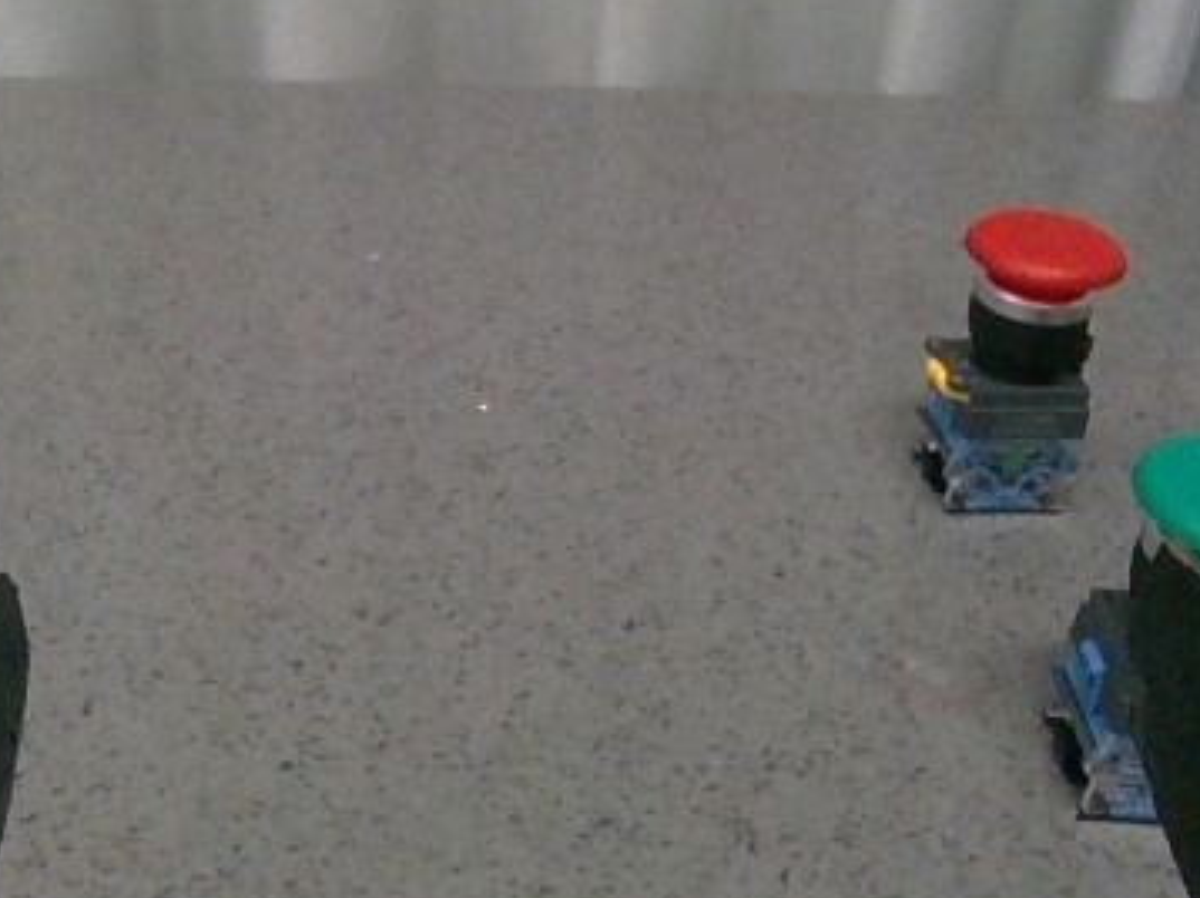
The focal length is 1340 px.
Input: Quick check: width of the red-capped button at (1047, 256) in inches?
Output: 1.4 inches
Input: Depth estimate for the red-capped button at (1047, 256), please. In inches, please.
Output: 13.0 inches
